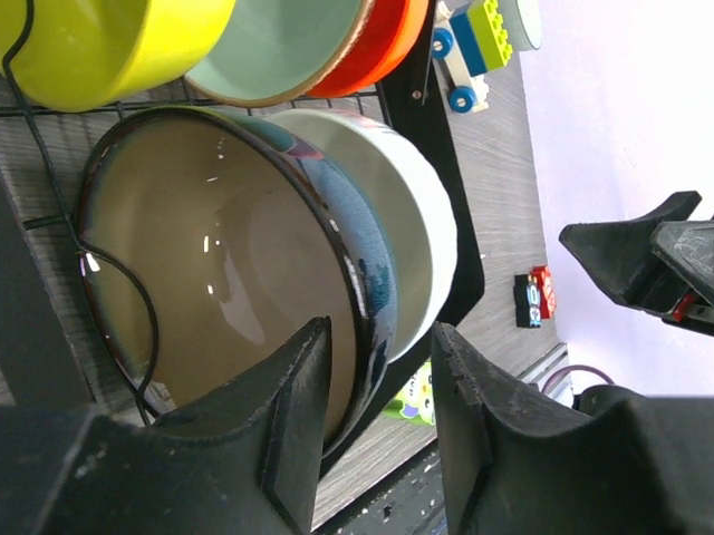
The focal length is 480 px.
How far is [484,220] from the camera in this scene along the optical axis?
1.853 feet

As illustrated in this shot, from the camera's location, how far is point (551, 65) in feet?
2.519

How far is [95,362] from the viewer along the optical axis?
0.200 m

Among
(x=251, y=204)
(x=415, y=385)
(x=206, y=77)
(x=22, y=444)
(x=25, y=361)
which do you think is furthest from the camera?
(x=415, y=385)

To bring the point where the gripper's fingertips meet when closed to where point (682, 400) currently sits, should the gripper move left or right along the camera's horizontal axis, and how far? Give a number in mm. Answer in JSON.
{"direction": "right", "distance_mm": 17}

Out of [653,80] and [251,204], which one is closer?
[251,204]

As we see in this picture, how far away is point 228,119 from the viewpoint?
13.2cm

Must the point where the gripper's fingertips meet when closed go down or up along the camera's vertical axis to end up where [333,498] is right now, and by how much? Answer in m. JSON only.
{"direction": "down", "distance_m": 0.127}

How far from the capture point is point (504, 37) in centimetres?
48.1

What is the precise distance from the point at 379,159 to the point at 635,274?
0.252 m

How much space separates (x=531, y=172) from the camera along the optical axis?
0.759 metres

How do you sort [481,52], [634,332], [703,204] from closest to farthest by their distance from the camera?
[481,52] < [703,204] < [634,332]

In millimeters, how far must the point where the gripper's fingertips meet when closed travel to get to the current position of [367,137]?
72

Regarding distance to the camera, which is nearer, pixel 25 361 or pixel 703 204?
pixel 25 361

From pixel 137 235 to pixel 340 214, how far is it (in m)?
0.099

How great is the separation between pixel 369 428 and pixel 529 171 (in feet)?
1.805

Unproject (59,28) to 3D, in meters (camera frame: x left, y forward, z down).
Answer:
(0.105, 0.176, -0.084)

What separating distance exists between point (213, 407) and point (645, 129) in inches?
31.56

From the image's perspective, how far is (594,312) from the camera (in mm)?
756

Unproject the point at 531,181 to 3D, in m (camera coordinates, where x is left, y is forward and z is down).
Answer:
(-0.277, 0.745, -0.136)

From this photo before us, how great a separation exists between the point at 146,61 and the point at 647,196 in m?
0.751

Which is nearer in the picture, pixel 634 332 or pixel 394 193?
pixel 394 193

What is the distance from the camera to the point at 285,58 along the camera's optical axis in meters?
0.225

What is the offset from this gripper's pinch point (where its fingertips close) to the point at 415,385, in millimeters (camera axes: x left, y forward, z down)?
(-38, 211, 70)

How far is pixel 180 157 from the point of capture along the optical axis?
161 millimetres

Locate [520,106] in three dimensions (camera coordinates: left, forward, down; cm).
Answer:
(-25.9, 74.6, -25.4)

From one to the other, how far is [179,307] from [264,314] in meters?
0.037
